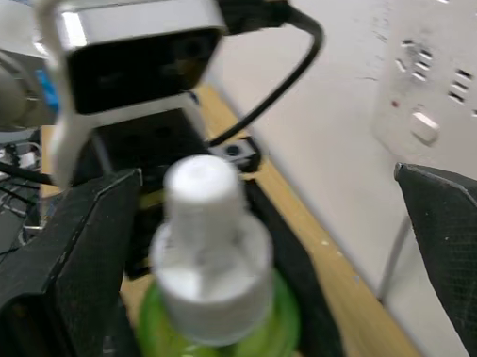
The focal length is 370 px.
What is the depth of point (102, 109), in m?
0.123
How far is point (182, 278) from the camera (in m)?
0.088
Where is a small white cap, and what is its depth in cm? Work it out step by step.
Position in the image: (210, 249)
Edge pixels: (153, 270), (266, 230)
Size in the image = √((266 − 153)² + (270 − 230)²) = 120 px
Real size ≈ 3.0 cm
Distance = focal length × real size ÷ size in the image = 370 × 3.0 ÷ 120 = 9.2 cm
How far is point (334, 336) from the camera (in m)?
0.110
